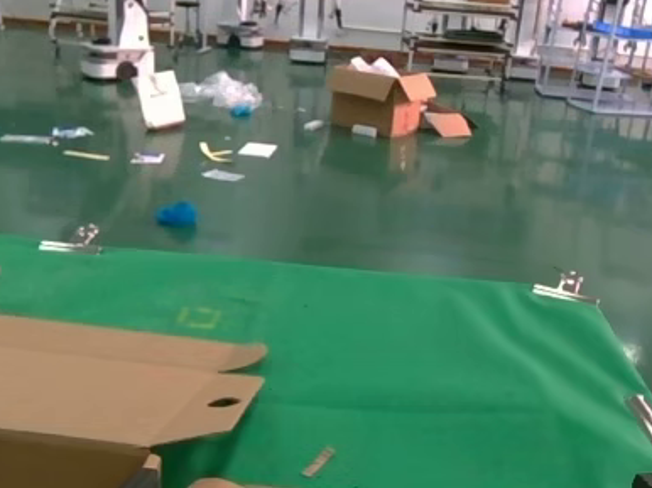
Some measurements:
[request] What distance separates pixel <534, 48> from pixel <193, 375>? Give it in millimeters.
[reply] 6184 millimeters
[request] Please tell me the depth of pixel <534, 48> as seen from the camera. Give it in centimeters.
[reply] 605.3 centimeters
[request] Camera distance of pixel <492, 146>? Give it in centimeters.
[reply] 437.7 centimeters
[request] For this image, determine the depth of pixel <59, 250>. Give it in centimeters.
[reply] 80.0 centimeters
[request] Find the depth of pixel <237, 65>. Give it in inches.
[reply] 236.9 inches
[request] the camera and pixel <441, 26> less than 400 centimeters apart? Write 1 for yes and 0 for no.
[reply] 0
